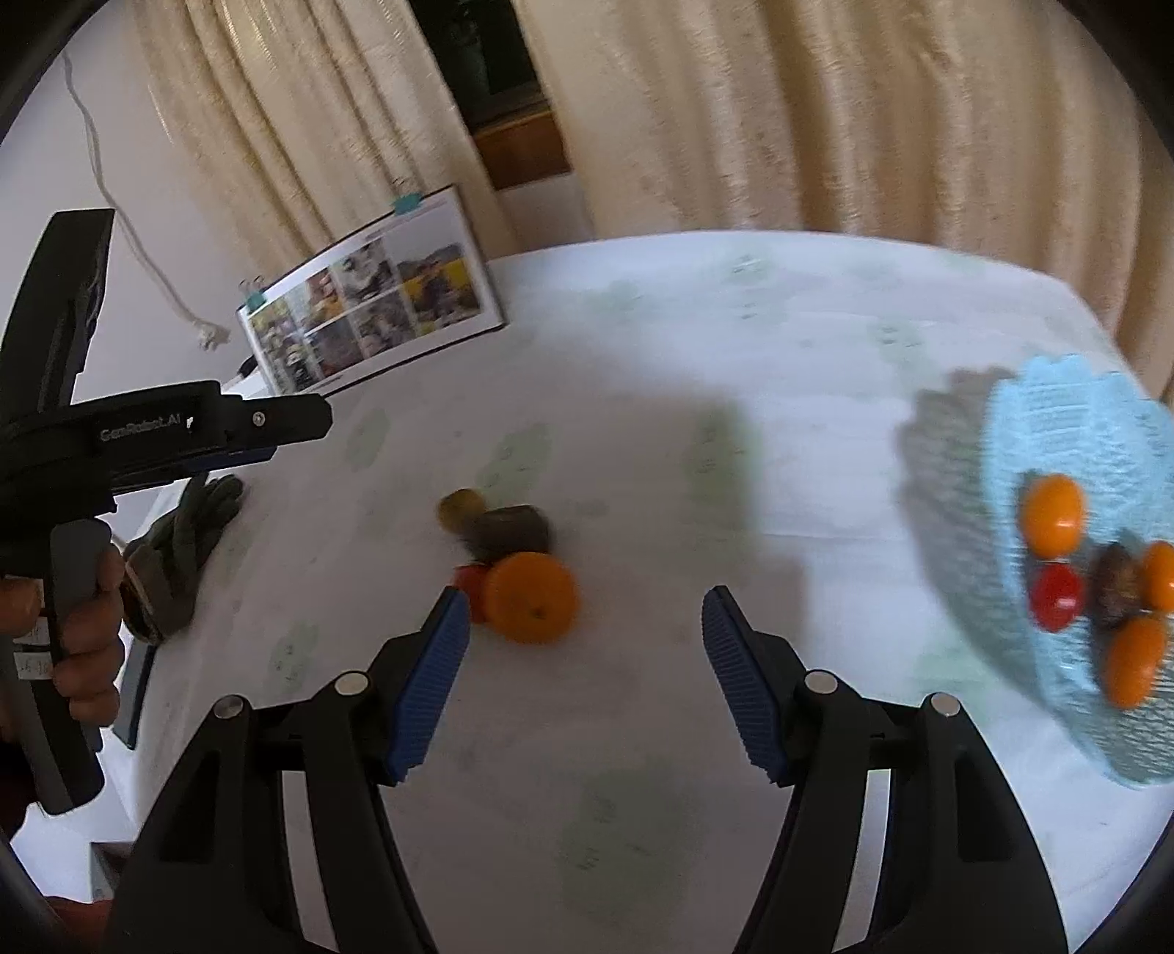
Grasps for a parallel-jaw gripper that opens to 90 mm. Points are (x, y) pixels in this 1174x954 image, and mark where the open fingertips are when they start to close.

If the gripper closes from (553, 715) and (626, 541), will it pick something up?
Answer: No

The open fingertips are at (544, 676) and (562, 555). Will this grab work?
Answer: Yes

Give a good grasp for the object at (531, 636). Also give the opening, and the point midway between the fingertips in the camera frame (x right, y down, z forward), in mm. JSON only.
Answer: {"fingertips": [[491, 658], [591, 564]], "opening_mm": 61, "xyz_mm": [-18, 57, 192]}

